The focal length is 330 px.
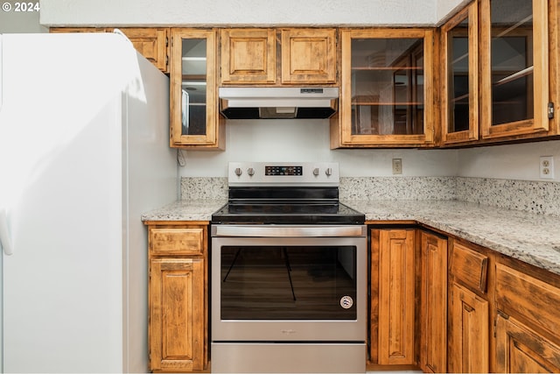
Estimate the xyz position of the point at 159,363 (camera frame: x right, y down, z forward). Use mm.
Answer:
(-632, 928, 1726)

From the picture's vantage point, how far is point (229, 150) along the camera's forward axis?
2.42 metres

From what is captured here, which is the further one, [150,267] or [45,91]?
[150,267]

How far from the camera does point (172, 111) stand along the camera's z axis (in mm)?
2072

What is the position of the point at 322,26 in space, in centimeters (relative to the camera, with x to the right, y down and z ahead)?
(27, -101, 208)

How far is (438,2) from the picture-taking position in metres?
2.03

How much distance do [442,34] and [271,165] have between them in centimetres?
136

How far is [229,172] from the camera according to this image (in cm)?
228

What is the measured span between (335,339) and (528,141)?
1410mm

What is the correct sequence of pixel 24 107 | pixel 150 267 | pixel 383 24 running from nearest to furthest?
pixel 24 107, pixel 150 267, pixel 383 24

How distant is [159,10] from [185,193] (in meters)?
1.20

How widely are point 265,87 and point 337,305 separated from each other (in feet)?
4.42

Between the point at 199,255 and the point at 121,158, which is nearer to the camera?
the point at 121,158

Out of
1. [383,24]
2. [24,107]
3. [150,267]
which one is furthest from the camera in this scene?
[383,24]

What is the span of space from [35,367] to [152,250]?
2.25 ft

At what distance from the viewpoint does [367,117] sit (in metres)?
2.11

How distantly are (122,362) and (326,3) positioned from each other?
2252mm

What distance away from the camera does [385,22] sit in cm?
206

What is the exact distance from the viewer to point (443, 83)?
80.4 inches

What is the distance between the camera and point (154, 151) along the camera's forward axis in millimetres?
1880

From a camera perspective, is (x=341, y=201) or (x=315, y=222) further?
(x=341, y=201)

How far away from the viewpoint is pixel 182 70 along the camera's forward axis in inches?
81.9

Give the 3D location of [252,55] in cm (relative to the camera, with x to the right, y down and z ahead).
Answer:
(-17, -83, 208)
